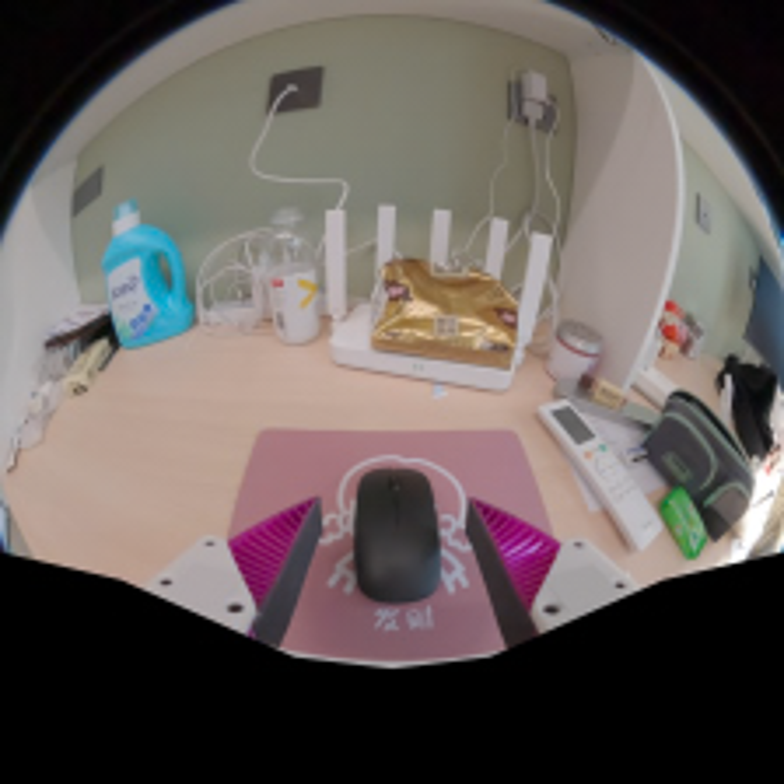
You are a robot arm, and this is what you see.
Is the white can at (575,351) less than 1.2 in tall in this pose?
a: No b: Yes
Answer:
a
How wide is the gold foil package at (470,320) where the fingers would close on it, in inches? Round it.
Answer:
3 in
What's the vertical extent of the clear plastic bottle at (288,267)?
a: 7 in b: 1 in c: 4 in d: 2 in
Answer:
a
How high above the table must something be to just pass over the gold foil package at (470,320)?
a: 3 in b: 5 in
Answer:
b
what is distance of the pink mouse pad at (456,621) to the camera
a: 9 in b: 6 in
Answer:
b
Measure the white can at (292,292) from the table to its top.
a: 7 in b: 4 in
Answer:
b
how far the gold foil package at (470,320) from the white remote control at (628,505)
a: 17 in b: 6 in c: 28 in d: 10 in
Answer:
d
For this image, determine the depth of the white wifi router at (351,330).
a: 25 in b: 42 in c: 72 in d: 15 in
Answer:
d
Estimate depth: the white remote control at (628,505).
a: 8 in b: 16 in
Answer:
a
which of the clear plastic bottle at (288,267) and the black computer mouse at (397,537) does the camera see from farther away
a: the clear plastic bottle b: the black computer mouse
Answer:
a
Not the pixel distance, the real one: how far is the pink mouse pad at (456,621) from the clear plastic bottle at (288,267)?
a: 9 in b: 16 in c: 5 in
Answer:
b
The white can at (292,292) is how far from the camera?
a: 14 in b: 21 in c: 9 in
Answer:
a
